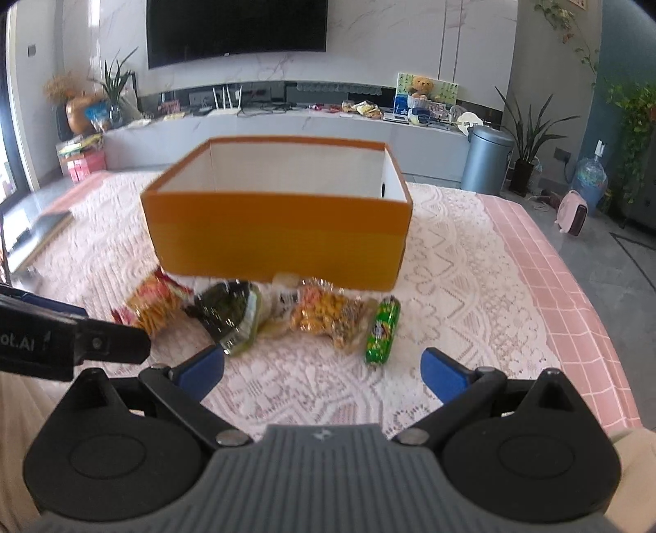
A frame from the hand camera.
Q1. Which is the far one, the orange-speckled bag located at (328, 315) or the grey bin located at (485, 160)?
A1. grey bin

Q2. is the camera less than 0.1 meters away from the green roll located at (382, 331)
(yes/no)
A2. no

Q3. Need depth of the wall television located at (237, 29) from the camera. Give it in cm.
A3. 132.0

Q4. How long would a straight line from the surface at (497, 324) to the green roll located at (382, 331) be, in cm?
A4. 15.3

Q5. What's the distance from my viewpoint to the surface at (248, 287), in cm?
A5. 30.3

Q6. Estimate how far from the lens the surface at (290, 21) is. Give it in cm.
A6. 128.7

